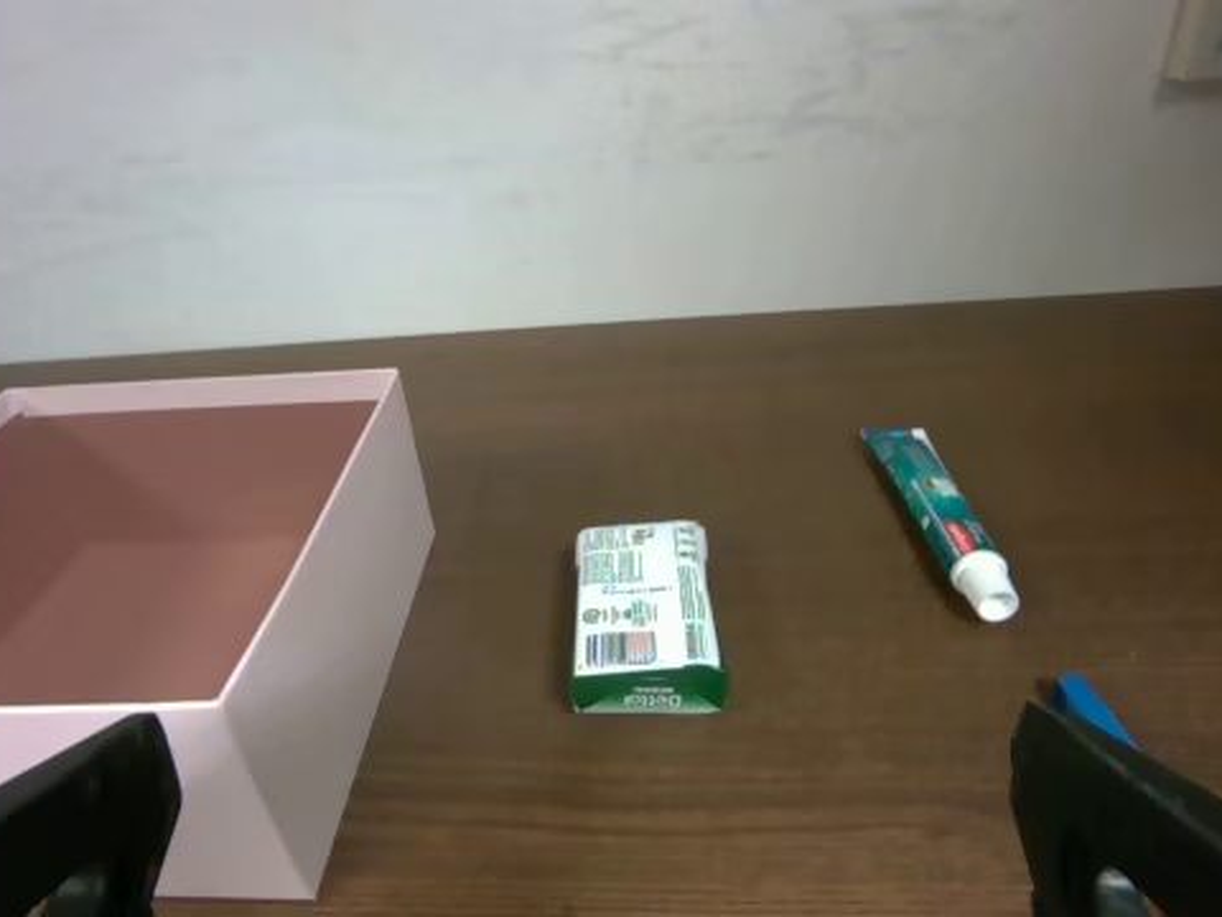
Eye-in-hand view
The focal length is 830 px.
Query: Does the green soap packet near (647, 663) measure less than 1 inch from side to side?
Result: No.
